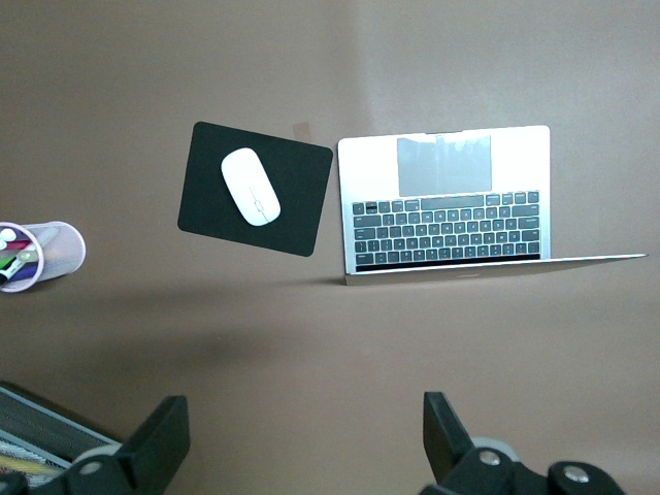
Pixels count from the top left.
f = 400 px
To tow the laptop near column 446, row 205 further from the centre of the photo, which side of it should the rope be tied to, right or left?

right

Suppose the frame were flipped horizontally; would the white mouse then be leftward of the laptop?

no

